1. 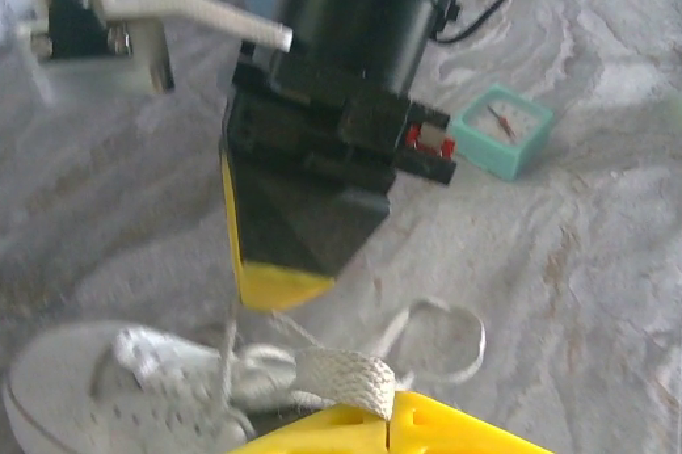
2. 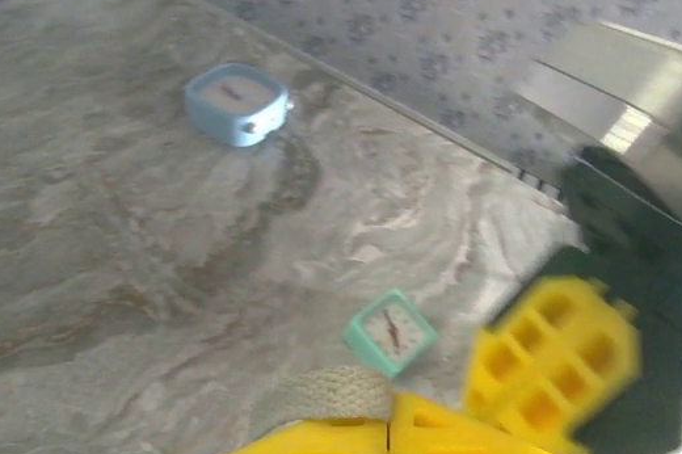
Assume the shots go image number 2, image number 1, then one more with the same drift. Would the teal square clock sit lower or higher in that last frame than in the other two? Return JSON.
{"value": "higher"}
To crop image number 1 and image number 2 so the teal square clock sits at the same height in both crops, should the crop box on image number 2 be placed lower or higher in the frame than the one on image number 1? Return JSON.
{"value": "lower"}
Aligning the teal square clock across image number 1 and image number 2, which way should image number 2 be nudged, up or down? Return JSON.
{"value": "up"}
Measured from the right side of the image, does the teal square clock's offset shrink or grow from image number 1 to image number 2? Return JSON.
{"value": "grow"}
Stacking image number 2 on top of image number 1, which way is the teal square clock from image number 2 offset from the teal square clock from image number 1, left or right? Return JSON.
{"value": "left"}
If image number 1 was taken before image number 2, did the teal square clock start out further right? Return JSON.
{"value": "yes"}
